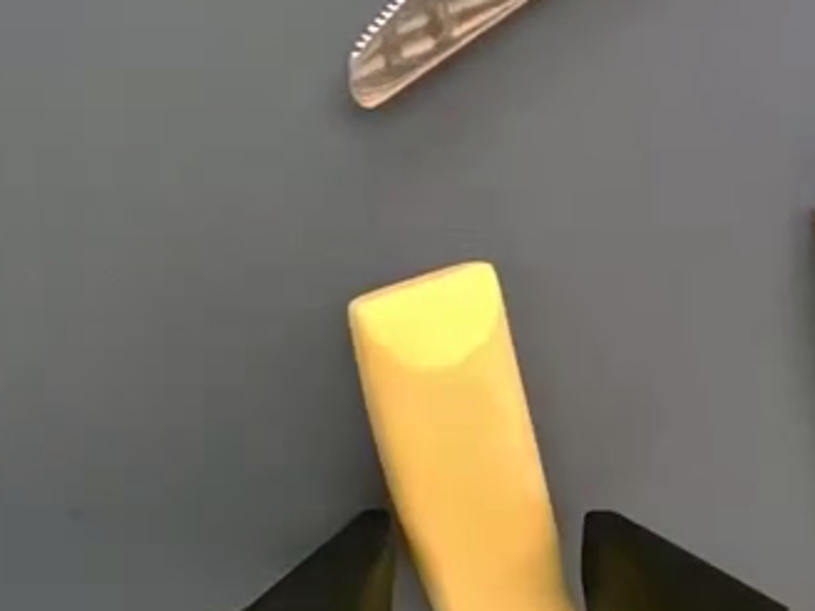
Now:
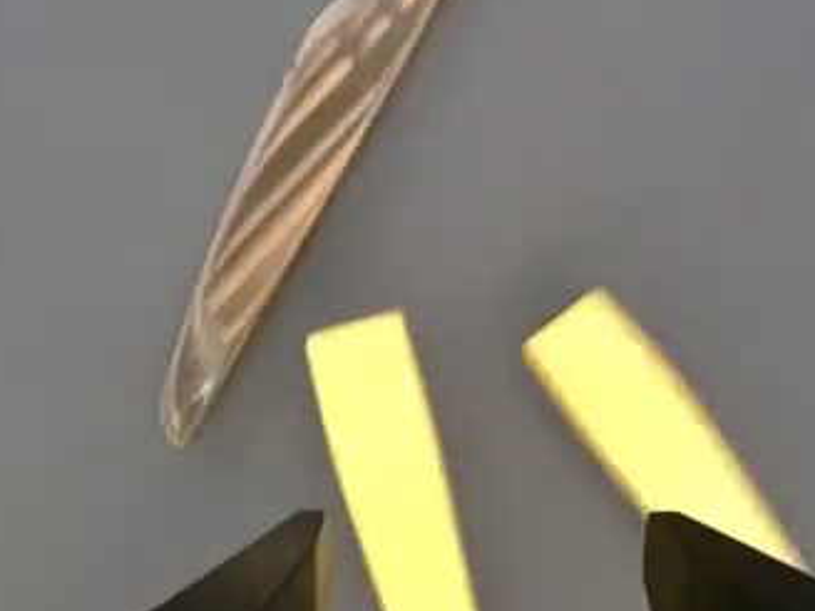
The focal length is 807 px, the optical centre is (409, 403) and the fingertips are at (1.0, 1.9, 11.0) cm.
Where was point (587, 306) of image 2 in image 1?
out of view
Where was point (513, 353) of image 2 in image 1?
[807, 210]
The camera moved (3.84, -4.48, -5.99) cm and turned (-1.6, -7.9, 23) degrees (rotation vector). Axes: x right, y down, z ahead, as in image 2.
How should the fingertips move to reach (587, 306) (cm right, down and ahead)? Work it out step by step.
In image 1: out of view, so can't triangulate
Depth ≈ 15.1 cm
Right of the camera = (x - centre x) * depth / focal length = (587 - 409) * 15.1 / 807 = 3.3 cm
Down from the camera = (y - centre y) * depth / focal length = (306 - 403) * 15.1 / 807 = -1.8 cm
Offset = (right, down, depth) - fingertips = (3.3, -1.8, 15.1) - (1.0, 1.9, 11.0) = (2.3, -3.7, 4.1) cm
Is that point where the fingertips would close? no
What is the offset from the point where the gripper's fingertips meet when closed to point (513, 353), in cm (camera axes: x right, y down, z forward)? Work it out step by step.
In image 1: (807, 210)
Lens distortion: small
Corrected for the turn = (807, 210) rotated by (1.6, 7.9, -23) degrees = (833, -5)
Parallax in y = -5 - 353 = -358 px
Pixels from centre = -5 - 403 = -408 px
Depth = (focal length * move down - pixels from centre * move ahead) / parallax = (807 * (-4.48) - (-408) * (-5.99)) / (-358) = (-3615.36 - 2443.92) / (-358) = -6059.28 / (-358) = 16.9 cm
Right of the camera = (x - centre x) * depth / focal length = (513 - 409) * 16.9 / 807 = 2.2 cm
Down from the camera = (y - centre y) * depth / focal length = (353 - 403) * 16.9 / 807 = -1.0 cm
Offset = (right, down, depth) - fingertips = (2.2, -1.0, 16.9) - (1.0, 1.9, 11.0) = (1.2, -2.9, 5.9) cm
Is that point where the fingertips would close? no
